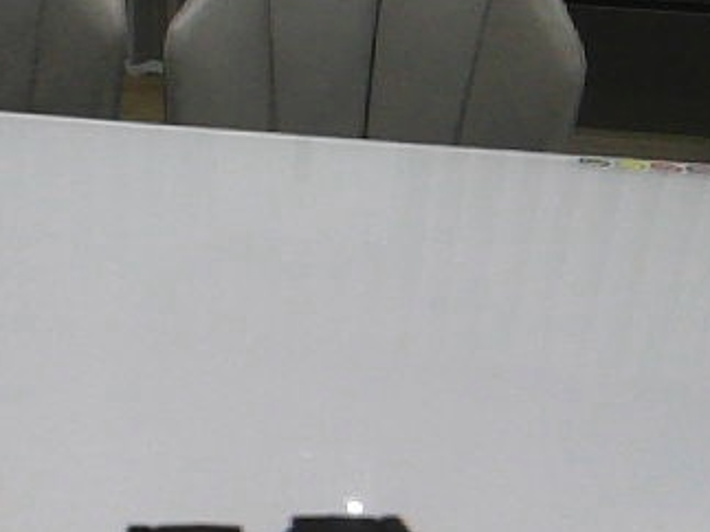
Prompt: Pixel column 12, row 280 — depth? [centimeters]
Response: around 60.2 cm

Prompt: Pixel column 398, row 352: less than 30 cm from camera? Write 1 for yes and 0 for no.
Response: 0

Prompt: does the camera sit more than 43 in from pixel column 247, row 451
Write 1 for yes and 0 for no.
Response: 0

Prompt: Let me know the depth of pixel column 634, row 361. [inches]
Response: around 22.8 in

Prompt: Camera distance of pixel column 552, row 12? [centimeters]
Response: around 119.0 cm

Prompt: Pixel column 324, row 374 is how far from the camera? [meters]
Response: around 0.535 m

